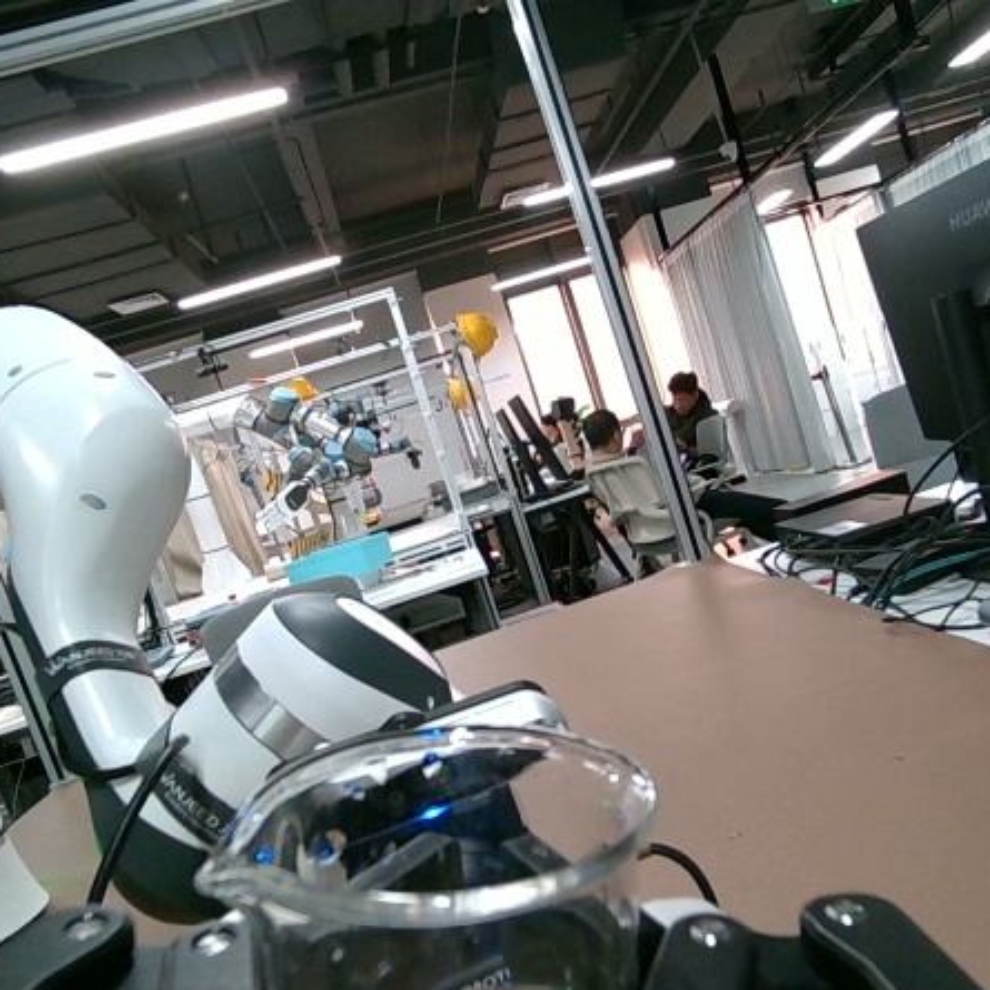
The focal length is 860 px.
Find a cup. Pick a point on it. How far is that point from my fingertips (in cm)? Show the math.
Where the fingertips would meet: at (486, 851), depth ≈ 16.4 cm
Cup: at (506, 924), depth ≈ 10.1 cm
Ahead = object depth - fingertip depth = 10.1 - 16.4 = -6.3 cm
Right of the fingertips ≈ 0.6 cm
Down from the fingertips ≈ -1.4 cm
Distance = √(ahead² + right² + down²) = √((-6.3)² + 0.6² + (-1.4)²) = 6.5 cm
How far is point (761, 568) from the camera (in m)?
1.363
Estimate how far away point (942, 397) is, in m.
1.126
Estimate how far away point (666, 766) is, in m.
0.759
